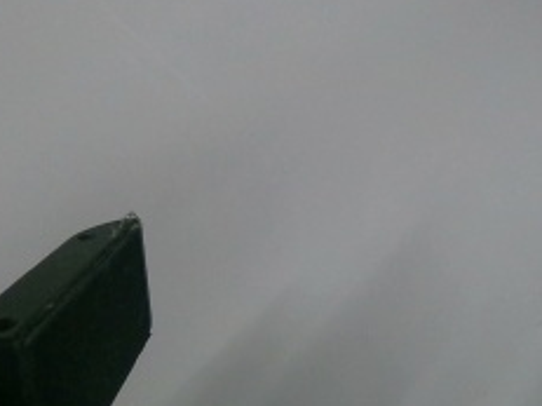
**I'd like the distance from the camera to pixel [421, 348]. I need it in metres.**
0.133

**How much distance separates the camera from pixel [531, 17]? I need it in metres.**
0.212

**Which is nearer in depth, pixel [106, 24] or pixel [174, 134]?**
pixel [174, 134]

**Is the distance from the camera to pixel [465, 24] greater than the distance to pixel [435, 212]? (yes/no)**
Yes.

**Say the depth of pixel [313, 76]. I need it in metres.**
0.194

